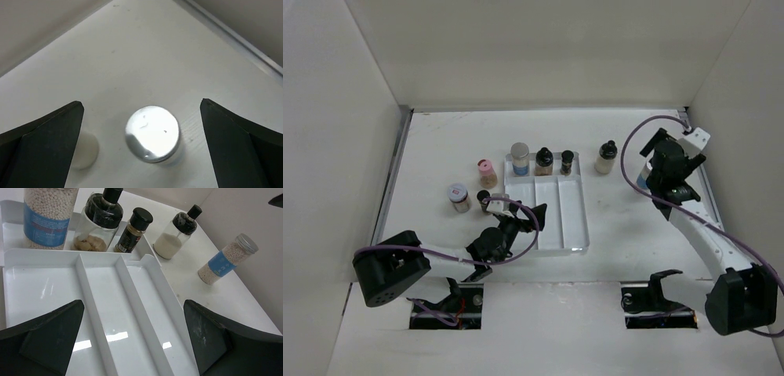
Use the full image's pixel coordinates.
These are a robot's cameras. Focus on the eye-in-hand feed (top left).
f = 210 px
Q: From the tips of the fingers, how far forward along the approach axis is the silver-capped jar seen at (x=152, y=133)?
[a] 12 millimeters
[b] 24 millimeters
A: [a]
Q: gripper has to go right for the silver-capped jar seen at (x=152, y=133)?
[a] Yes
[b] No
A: [a]
